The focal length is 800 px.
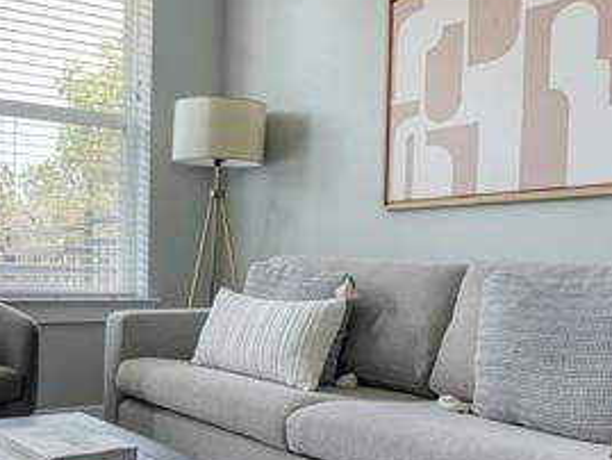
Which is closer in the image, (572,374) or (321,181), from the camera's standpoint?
(572,374)

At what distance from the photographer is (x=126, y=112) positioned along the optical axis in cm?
387

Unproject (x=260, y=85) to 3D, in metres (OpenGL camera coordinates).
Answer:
(-0.24, 0.68, -3.96)

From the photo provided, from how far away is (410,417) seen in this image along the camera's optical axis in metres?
2.07

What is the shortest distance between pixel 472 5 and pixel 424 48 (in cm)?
23

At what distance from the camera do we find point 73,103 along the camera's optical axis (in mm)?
3674

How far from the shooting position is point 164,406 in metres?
2.71

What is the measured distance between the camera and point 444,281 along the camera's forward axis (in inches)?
109

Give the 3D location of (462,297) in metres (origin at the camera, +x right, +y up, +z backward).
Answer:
(0.46, -0.21, -2.68)

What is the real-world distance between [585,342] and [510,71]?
1207 millimetres

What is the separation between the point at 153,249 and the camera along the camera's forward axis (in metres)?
3.92

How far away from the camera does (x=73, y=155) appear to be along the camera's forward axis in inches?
144

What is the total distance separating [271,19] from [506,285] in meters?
2.10

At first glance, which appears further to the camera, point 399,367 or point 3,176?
point 3,176

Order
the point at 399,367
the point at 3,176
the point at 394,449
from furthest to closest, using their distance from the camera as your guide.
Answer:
1. the point at 3,176
2. the point at 399,367
3. the point at 394,449

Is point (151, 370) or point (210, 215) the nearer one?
point (151, 370)

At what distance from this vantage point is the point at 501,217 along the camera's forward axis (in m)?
3.00

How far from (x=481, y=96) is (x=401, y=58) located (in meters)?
0.41

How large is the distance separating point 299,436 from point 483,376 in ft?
1.60

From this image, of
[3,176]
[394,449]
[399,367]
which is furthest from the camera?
[3,176]

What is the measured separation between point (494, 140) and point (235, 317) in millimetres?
1058

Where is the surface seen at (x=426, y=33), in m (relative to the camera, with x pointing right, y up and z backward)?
(0.41, 0.72, -3.23)

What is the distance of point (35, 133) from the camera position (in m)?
3.52
